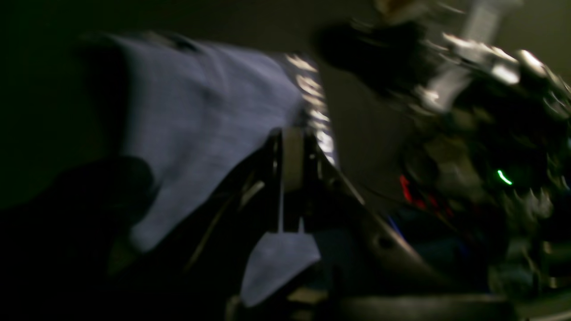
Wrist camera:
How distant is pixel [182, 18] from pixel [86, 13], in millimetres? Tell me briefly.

The vector from pixel [86, 13] to pixel [182, 18] has a length of 74 mm.

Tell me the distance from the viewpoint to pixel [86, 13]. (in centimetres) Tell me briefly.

Relative to the camera, pixel [86, 13] sits at a depth of 18.5 cm.

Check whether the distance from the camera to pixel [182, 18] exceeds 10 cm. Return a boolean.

True

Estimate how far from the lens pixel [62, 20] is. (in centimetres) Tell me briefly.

Along the camera's viewing axis, pixel [62, 20] is 17.4 cm out.

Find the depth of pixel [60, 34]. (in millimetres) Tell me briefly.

In this image, the depth of pixel [60, 34] is roughly 172 mm.

